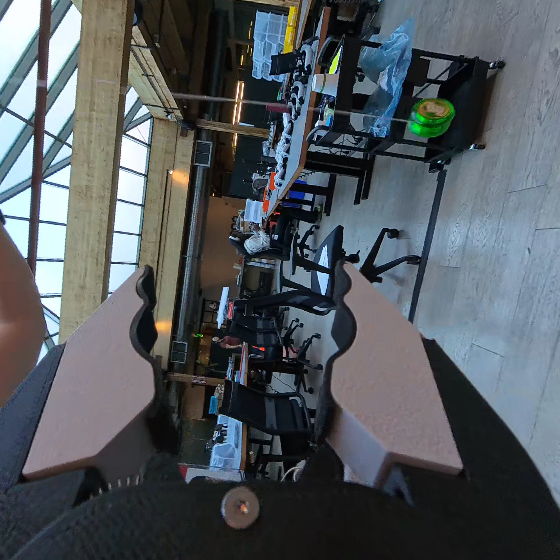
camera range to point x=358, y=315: 0.101 m
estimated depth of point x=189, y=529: 0.045 m
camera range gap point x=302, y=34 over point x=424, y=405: 3.424 m
